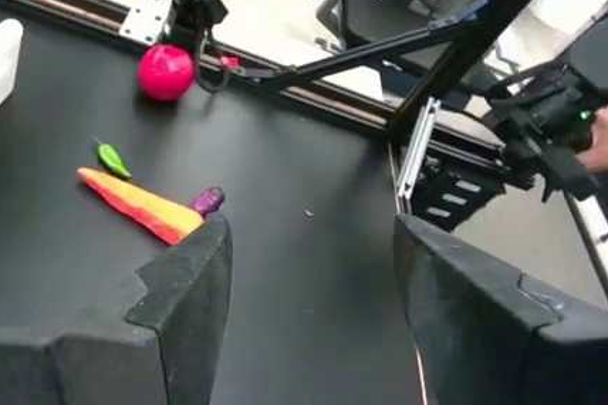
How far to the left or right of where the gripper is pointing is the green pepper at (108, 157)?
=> 19.3 centimetres to the left
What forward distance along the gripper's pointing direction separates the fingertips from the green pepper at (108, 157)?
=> 38.1 centimetres
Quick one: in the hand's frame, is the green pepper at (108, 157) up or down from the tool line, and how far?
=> 12.2 centimetres down
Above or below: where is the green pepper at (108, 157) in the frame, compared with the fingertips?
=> above
